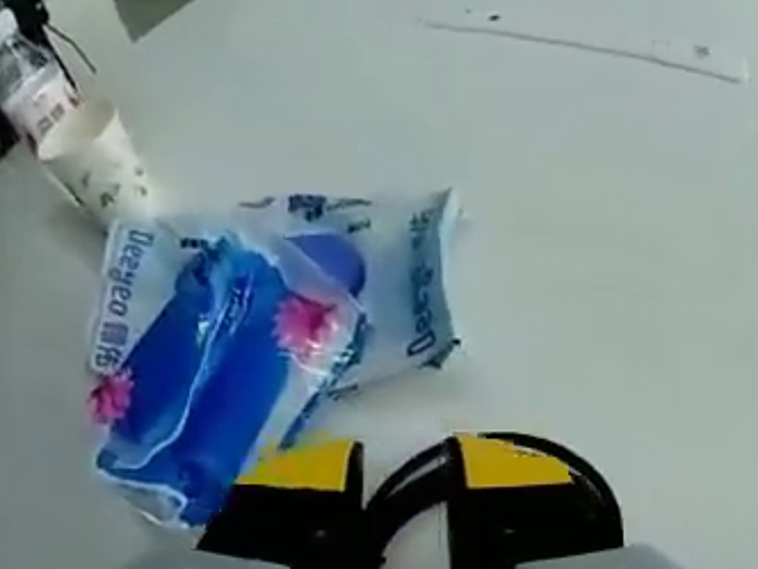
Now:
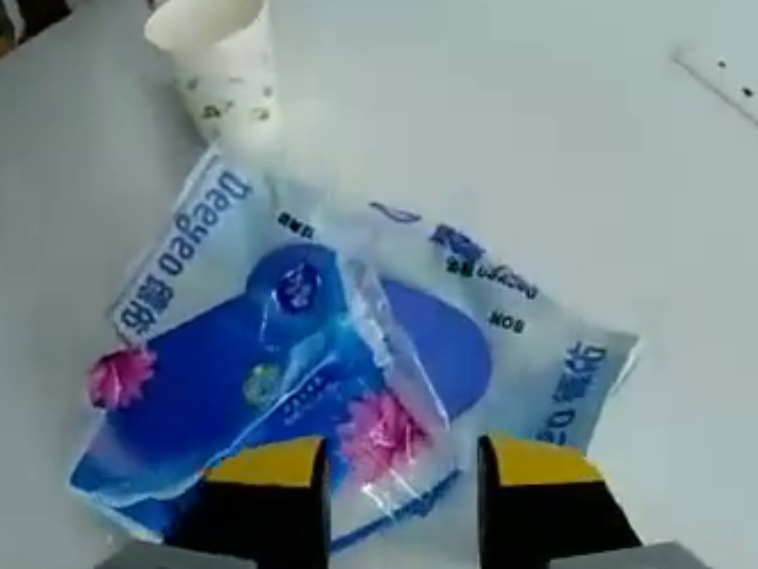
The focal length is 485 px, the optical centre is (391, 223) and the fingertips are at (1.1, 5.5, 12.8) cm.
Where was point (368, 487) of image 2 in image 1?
[306, 365]
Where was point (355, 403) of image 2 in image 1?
[276, 314]
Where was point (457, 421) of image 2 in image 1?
[358, 296]
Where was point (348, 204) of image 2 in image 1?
[223, 212]
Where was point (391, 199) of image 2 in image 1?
[250, 197]
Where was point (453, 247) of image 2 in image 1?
[304, 206]
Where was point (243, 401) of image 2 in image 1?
[197, 348]
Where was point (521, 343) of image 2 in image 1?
[374, 234]
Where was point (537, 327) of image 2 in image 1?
[381, 219]
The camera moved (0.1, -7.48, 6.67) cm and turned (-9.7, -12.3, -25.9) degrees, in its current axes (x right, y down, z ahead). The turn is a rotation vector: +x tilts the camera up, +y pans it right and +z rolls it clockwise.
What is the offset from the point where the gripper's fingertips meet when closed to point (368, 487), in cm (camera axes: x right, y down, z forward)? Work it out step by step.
Same point in image 1: (306, 365)
Lens distortion: too large to triangulate
Depth by eye ≈ 14.5 cm
Right of the camera ≈ -0.8 cm
Down from the camera ≈ 8.9 cm
From the fingertips = (right, down, depth) − fingertips = (-0.8, 8.9, 14.5) − (1.1, 5.5, 12.8) = (-1.9, 3.4, 1.7) cm
Between the fingers? no
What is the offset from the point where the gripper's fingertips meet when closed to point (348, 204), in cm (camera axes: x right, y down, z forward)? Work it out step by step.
Same point in image 1: (223, 212)
Lens distortion: small
With the camera's turn undone = (223, 212) rotated by (9.7, 12.3, 25.9) degrees = (366, 85)
Shift in y = 85 − 204 = -119 px
Pixels from centre = 85 − 223 = -138 px
Depth = (focal length × move down − pixels from centre × move ahead) ÷ shift = (485 × (-7.48) − (-138) × 6.67) ÷ (-119) = (-3627.8 − (-920.46)) ÷ (-119) = -2707.34 ÷ (-119) = 22.8 cm
Right of the camera = (x − centre x) × depth ÷ focal length = (348 − 391) × 22.8 ÷ 485 = -2.0 cm
Down from the camera = (y − centre y) × depth ÷ focal length = (204 − 223) × 22.8 ÷ 485 = -0.9 cm
From the fingertips = (right, down, depth) − fingertips = (-2.0, -0.9, 22.8) − (1.1, 5.5, 12.8) = (-3.1, -6.4, 10.0) cm
Between the fingers? no
